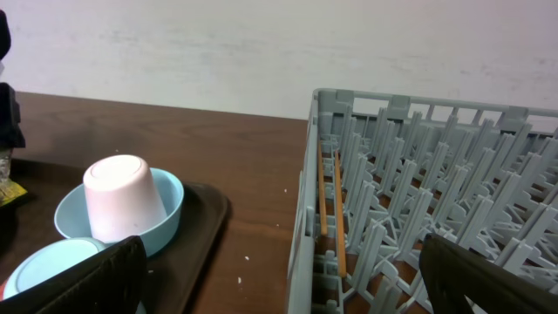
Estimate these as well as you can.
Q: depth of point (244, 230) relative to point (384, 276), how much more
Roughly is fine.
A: The depth gap between point (384, 276) and the farther point (244, 230) is 8 cm.
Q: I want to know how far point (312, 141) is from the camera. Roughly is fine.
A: From where the picture was taken, point (312, 141) is about 31 cm away.
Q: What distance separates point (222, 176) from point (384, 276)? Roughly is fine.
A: The real-world distance between point (222, 176) and point (384, 276) is approximately 26 cm.
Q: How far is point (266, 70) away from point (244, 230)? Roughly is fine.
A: The actual distance between point (266, 70) and point (244, 230) is close to 36 cm.
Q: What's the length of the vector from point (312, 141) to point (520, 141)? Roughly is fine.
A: Straight-line distance, point (312, 141) to point (520, 141): 39 cm.
